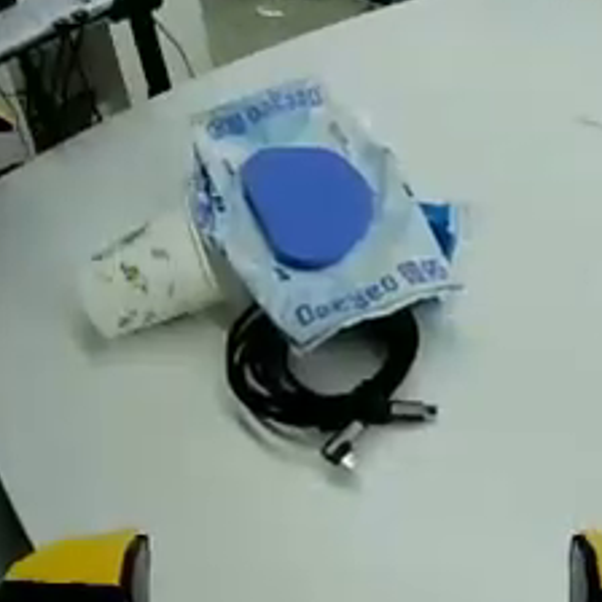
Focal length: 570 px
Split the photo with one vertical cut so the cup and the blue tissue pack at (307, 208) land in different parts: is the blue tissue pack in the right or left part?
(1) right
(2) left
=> (1) right
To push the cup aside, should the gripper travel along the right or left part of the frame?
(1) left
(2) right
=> (1) left
